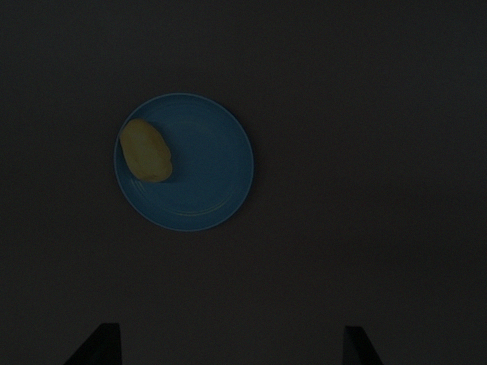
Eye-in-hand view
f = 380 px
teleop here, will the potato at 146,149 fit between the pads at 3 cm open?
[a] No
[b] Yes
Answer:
a
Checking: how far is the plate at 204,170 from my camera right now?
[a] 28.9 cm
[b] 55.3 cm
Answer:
b
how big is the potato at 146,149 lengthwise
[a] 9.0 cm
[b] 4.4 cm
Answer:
a
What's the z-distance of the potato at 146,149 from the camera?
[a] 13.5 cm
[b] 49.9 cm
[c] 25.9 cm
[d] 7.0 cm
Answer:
b
